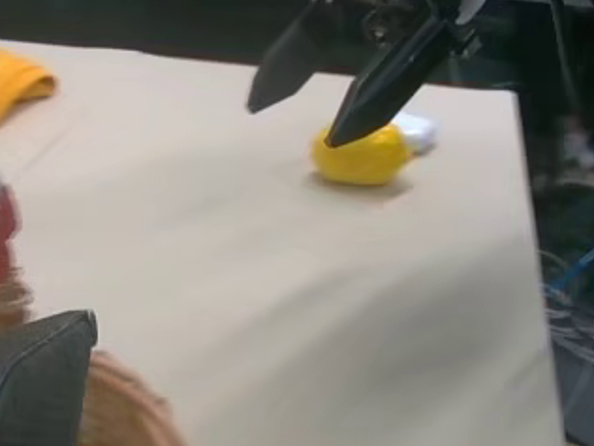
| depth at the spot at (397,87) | 34 cm |
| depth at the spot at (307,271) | 49 cm |
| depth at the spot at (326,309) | 45 cm |
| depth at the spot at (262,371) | 41 cm |
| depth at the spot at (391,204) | 57 cm |
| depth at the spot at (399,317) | 45 cm |
